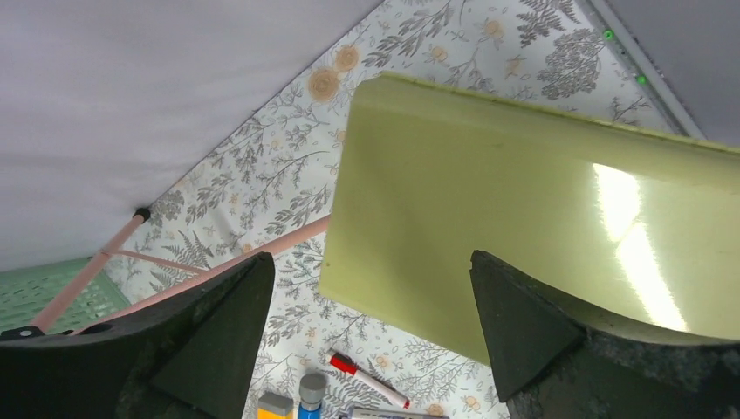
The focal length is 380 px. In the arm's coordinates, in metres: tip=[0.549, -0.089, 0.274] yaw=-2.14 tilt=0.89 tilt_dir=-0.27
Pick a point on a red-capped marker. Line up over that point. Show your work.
Red-capped marker: pixel (340, 361)
Where the gripper would land: (419, 239)
Gap right in the picture ≈ -0.142 m
Gap up in the picture ≈ -0.172 m
Picture right, in the arm's axes = (cos(yaw), sin(yaw)) = (cos(-2.14), sin(-2.14)) = (-0.539, -0.842)
Picture up, in the arm's axes = (-sin(yaw), cos(yaw)) = (0.842, -0.539)
Move = gap right · picture right + gap up · picture up = -0.142 · (-0.539, -0.842) + (-0.172) · (0.842, -0.539) = (-0.068, 0.212) m
Target = tip + move = (0.549, -0.089) + (-0.068, 0.212) = (0.481, 0.123) m
Length of the move = √((-0.068)² + 0.212²) = 0.223 m
Lined up before moving (within 0.02 m)? 0.223 ≥ 0.02, so no
